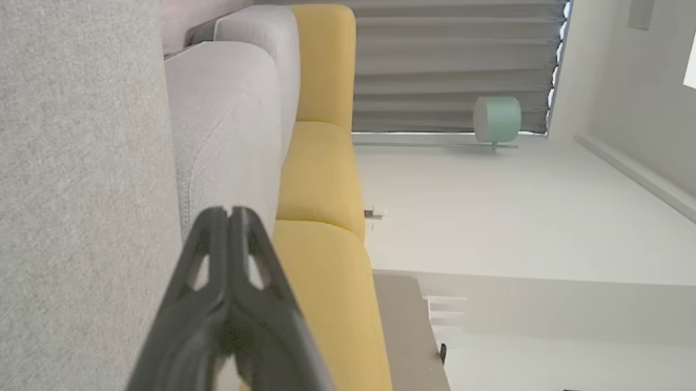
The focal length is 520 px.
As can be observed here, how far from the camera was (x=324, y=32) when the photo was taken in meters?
2.78

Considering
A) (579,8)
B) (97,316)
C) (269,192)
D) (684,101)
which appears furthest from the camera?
(579,8)

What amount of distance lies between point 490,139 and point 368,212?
115.7 cm

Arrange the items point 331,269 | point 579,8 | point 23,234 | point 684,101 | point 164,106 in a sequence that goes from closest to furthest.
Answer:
point 23,234
point 164,106
point 331,269
point 684,101
point 579,8

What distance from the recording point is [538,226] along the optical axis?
2.60 meters

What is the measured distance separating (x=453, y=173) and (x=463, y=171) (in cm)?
7.4

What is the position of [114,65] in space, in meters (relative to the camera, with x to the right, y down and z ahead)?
(-0.118, -0.067, 0.243)

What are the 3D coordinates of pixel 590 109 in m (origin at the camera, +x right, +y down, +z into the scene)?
(1.579, -0.580, 3.855)

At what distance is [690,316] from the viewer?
2262mm

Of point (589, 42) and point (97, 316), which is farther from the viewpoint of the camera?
point (589, 42)

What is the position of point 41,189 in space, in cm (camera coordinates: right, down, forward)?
(-11.5, -0.2, 17.4)

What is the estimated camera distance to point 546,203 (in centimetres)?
284.4

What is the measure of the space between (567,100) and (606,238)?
1.57 meters

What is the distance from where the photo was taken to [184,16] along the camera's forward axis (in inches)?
65.99

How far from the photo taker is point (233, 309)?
75mm

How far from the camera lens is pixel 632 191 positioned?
3084 millimetres

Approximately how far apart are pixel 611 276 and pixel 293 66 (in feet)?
4.89

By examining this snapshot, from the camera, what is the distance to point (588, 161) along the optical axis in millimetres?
3517

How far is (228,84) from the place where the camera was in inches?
38.30

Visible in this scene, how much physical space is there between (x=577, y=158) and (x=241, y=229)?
3735mm

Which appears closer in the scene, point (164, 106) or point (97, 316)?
point (97, 316)

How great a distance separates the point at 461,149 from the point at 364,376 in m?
2.63

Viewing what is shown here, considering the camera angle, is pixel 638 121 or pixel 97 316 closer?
pixel 97 316
